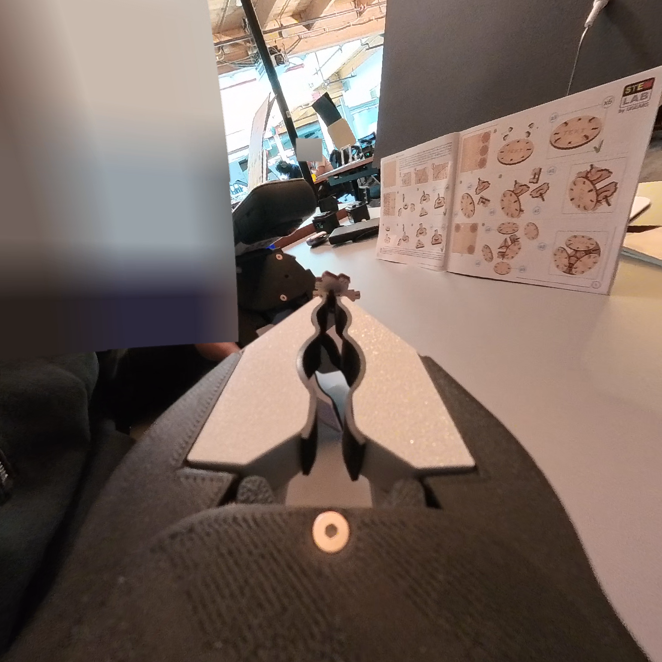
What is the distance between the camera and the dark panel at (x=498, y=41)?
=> 32.3 centimeters.
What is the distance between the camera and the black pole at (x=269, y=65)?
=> 151.5 centimeters.
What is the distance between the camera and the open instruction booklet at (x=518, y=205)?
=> 31.6 centimeters.
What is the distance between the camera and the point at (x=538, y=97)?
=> 29.6 centimeters.
